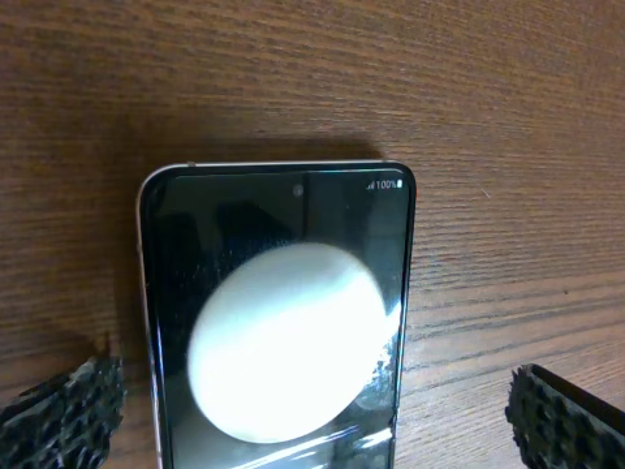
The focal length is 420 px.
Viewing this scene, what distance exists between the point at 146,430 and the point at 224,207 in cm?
6.1

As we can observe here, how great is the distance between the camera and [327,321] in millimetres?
108

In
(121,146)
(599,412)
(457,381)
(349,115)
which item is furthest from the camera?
(457,381)

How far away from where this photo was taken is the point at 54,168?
0.09 m

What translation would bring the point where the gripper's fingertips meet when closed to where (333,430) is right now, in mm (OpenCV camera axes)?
(5, 23, 26)

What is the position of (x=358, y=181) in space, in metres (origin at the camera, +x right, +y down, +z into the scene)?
(0.012, -0.013, 0.105)

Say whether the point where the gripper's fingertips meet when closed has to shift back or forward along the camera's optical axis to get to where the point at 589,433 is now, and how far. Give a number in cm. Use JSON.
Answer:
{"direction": "back", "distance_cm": 2.4}

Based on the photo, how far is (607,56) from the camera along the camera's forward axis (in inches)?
6.09

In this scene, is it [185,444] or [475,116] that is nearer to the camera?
[185,444]

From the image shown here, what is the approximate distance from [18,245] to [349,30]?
0.09 meters

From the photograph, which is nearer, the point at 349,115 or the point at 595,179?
the point at 349,115

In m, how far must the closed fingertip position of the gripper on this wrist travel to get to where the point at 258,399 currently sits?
0.02

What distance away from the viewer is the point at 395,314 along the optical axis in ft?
0.40

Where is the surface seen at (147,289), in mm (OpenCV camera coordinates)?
(-35, 12, 91)

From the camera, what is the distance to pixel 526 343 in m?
0.17

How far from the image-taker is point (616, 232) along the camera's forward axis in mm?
182

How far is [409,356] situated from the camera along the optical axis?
0.14 m

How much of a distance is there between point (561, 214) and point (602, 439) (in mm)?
115

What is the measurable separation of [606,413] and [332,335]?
0.06m

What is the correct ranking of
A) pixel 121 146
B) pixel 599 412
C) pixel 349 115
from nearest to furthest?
pixel 599 412 → pixel 121 146 → pixel 349 115

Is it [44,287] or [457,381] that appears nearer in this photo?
[44,287]

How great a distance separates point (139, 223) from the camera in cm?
8.8

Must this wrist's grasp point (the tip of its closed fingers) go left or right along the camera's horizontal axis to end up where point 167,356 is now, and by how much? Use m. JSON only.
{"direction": "left", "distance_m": 0.034}

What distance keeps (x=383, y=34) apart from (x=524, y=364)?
14.0 centimetres

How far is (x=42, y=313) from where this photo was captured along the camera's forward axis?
0.09m

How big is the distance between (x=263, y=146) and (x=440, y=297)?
8.0 centimetres

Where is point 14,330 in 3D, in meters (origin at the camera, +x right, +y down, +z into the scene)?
(-0.062, 0.020, 0.089)
